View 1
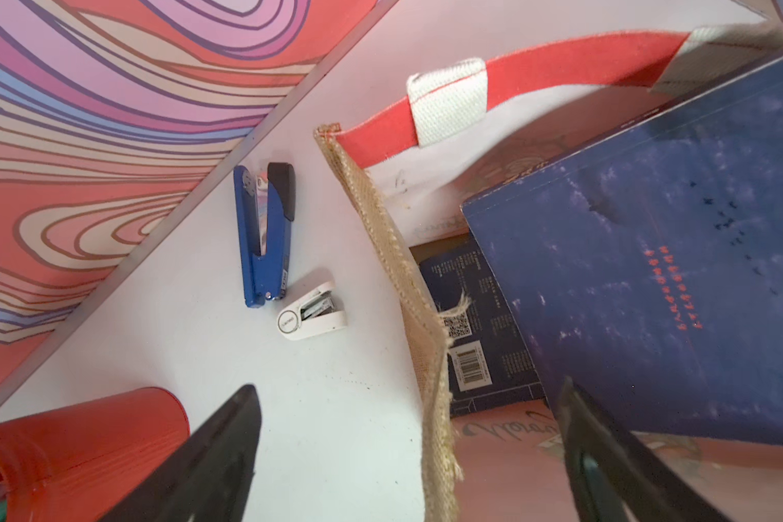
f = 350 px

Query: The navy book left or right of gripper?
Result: right
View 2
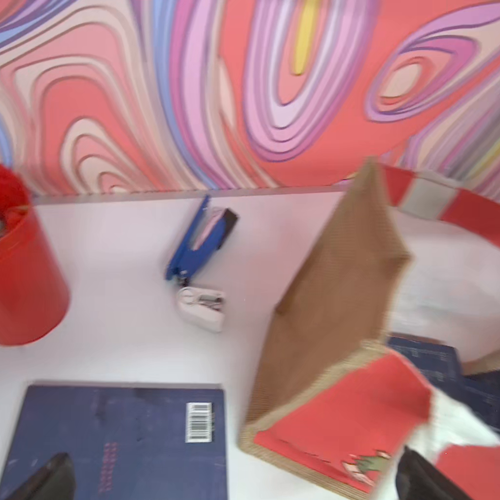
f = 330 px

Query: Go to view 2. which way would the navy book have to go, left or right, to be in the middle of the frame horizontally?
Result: right
